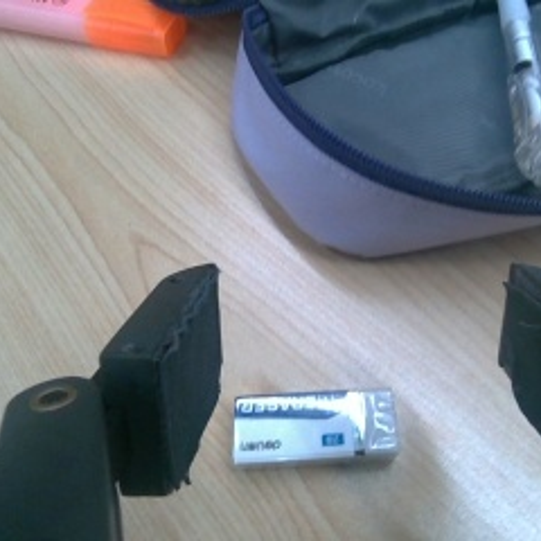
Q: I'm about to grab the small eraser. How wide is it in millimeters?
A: 18 millimeters
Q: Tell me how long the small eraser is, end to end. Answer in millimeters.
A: 42 millimeters
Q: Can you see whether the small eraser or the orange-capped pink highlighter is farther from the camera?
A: the orange-capped pink highlighter
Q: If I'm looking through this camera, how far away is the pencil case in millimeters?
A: 190 millimeters
